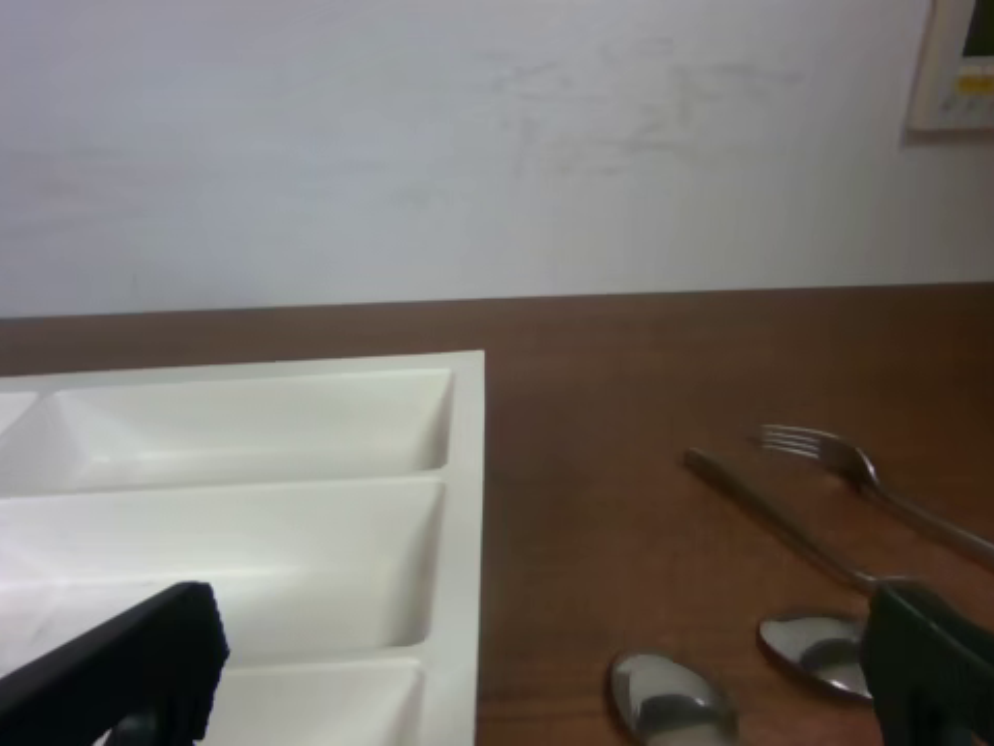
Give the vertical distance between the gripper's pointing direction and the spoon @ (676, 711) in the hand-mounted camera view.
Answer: The spoon @ (676, 711) is 161 mm down.
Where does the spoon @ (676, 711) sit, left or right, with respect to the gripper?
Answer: That's right.
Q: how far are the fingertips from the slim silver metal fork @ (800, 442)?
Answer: The slim silver metal fork is 357 mm away.
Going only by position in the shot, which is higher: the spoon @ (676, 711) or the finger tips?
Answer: The finger tips are higher in the shot.
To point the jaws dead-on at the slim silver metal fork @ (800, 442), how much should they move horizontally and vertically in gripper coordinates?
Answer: Move 161 mm right and 140 mm down.
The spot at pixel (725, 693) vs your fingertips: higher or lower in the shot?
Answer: The spot at pixel (725, 693) is lower in the shot.
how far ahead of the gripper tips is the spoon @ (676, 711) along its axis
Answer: The spoon @ (676, 711) is 113 mm ahead.
